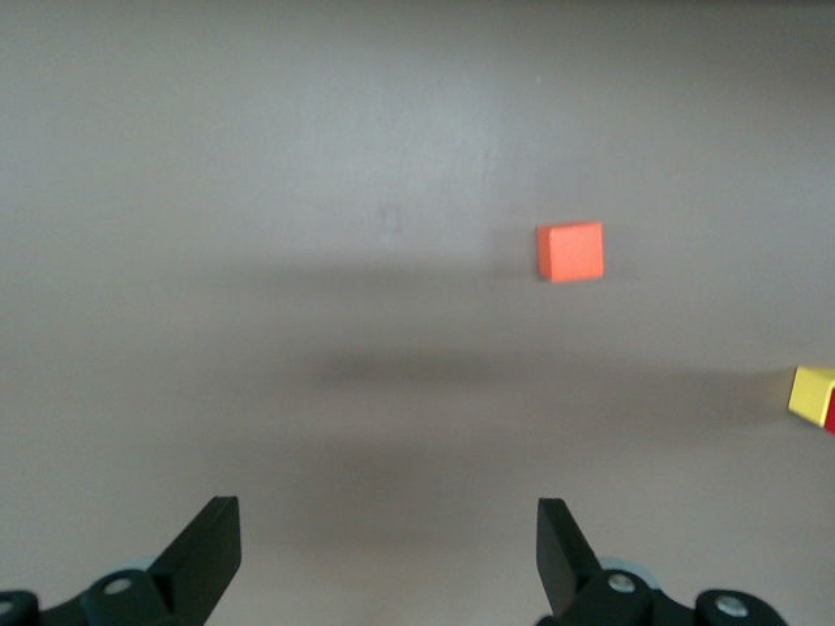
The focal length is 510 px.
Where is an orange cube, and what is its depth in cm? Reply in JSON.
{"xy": [569, 248], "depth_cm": 47.2}
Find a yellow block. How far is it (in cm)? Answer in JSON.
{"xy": [813, 385], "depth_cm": 53.9}
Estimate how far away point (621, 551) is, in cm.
60.5
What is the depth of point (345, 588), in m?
0.606
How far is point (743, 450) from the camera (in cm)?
58.0
